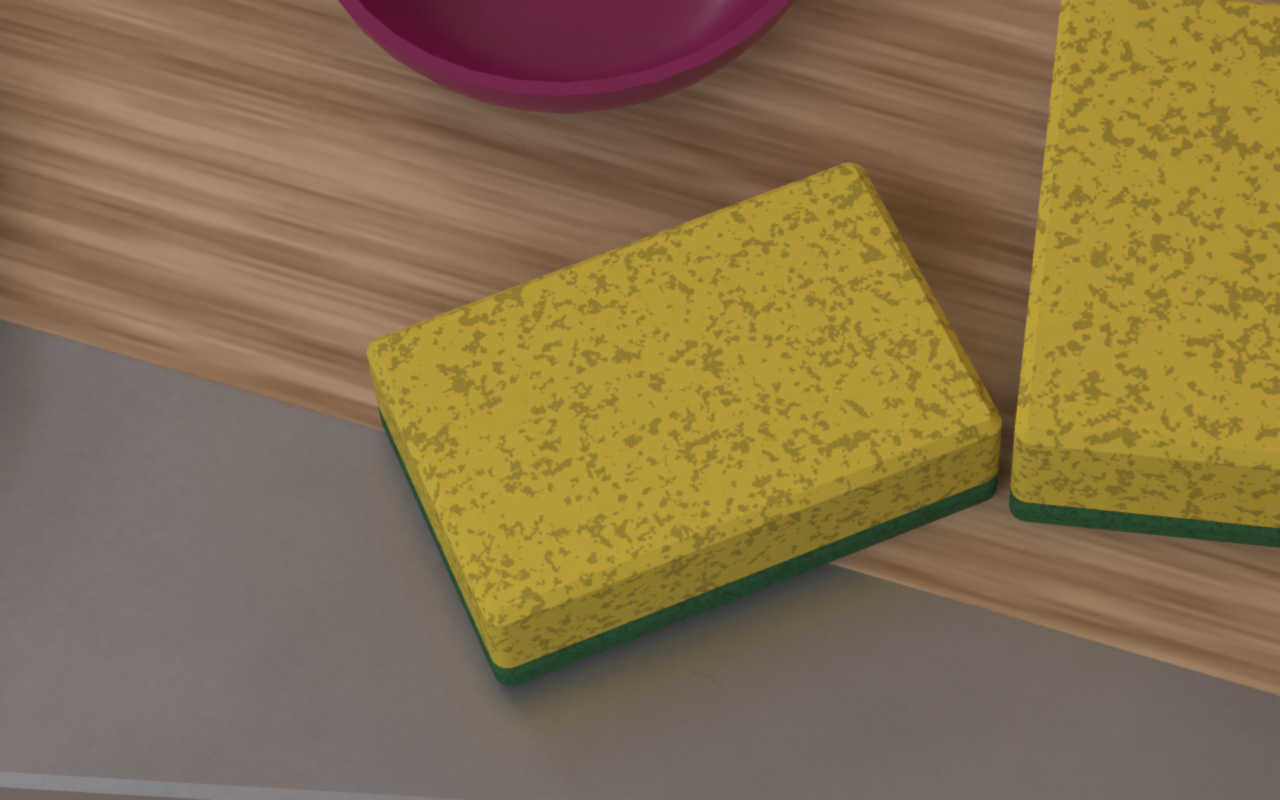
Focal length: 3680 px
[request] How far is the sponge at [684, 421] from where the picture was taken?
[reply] It's 636 millimeters away.
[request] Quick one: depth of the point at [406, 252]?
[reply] 688 millimeters.
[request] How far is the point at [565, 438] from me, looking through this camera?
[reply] Roughly 635 millimeters.
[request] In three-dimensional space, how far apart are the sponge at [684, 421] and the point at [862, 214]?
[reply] About 53 millimeters, straight-line.
